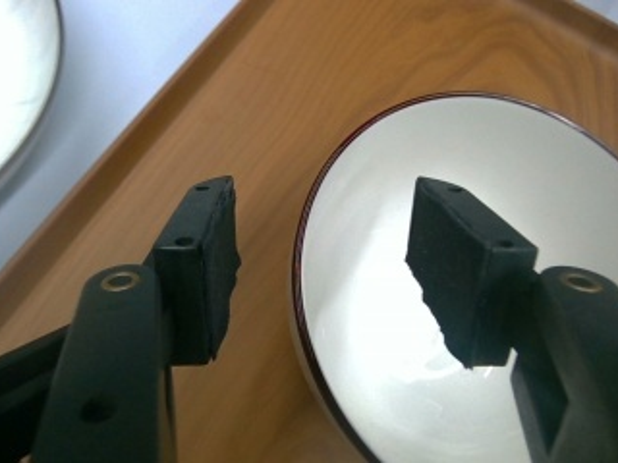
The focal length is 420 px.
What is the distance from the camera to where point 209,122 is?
18.4 cm

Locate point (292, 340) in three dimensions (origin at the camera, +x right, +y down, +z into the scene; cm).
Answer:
(-0.6, 4.1, 15.9)

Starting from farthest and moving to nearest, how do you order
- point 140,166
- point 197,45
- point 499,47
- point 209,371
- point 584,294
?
point 499,47 → point 197,45 → point 140,166 → point 209,371 → point 584,294

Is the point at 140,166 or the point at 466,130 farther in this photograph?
the point at 140,166

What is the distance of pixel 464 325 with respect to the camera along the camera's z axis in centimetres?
8.6

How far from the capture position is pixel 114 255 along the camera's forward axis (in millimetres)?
158

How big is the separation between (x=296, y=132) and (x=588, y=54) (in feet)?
0.581

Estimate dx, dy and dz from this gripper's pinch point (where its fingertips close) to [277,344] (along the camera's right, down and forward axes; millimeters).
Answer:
(-13, 47, 50)

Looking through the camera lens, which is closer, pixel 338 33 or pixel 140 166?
pixel 140 166

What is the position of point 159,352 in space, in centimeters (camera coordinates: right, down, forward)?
(-2.2, 1.7, 6.0)

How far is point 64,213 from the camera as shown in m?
0.151

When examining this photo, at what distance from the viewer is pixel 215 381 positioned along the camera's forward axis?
0.150 meters

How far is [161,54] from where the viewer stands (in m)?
0.193

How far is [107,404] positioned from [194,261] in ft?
0.099

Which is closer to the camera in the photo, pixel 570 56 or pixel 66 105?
pixel 66 105

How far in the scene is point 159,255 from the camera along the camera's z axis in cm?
7.7

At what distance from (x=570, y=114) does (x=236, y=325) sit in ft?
0.656

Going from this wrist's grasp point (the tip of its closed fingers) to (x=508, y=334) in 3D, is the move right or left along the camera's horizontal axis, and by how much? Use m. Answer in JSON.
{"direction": "right", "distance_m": 0.038}

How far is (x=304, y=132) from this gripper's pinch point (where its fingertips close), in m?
0.092

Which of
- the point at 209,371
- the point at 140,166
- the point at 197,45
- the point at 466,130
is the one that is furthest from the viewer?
the point at 197,45

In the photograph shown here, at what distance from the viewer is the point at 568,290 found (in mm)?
70

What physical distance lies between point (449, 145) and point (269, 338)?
0.093 m

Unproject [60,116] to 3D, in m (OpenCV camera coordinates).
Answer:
(-0.106, -0.049, 0.174)

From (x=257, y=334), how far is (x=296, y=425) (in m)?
0.035

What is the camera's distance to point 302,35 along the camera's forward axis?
0.209m

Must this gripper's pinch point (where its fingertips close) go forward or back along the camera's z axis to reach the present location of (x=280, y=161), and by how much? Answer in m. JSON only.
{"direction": "forward", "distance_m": 0.076}
